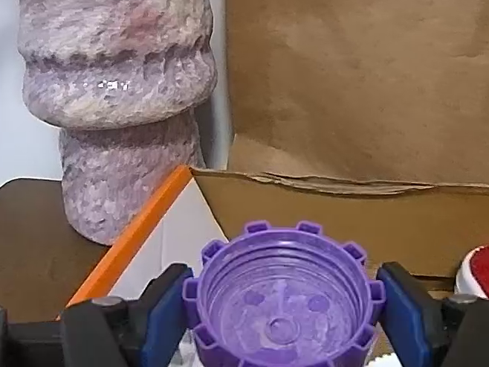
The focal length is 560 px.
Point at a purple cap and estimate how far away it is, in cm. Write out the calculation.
Location: (283, 309)
Edge pixels: (186, 311), (380, 311)
Size in pixels = 380 - 186 = 194 px
Real size ≈ 4.9 cm
Depth = focal length · real size / size in pixels = 560 · 4.9 / 194 = 14.1 cm
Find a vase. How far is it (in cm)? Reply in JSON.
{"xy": [114, 30], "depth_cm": 29.8}
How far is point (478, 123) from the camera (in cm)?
33.0
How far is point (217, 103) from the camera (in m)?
0.427
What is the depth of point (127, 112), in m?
0.315
